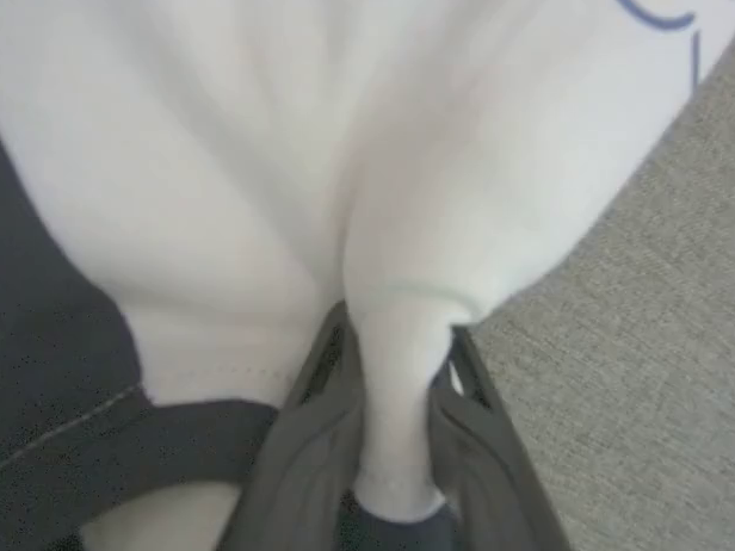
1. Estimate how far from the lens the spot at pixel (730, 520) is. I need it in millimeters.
117 mm
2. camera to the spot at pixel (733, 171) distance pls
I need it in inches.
4.5 in
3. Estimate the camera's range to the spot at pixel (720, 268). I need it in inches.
4.5 in
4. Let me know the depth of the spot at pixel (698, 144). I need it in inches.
4.4 in
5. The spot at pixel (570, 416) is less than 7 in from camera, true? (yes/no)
yes
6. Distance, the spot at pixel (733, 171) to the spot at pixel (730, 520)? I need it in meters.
0.070 m
